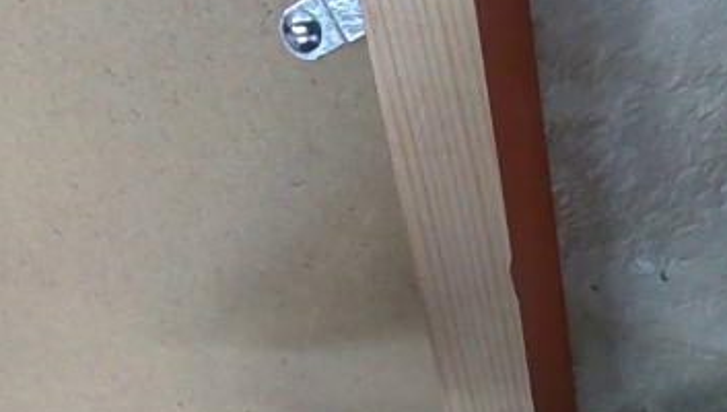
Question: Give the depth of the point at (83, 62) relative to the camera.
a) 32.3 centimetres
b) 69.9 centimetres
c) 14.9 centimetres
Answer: c) 14.9 centimetres

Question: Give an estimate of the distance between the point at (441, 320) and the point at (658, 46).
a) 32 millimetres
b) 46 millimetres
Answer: b) 46 millimetres

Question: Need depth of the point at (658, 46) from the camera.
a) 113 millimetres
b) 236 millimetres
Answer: a) 113 millimetres

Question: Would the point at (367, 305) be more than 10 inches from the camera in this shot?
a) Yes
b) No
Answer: b) No

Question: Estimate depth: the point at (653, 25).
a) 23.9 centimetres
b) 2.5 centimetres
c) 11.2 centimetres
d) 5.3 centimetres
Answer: c) 11.2 centimetres

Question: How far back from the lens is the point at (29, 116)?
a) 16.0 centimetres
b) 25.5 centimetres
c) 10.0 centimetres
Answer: a) 16.0 centimetres

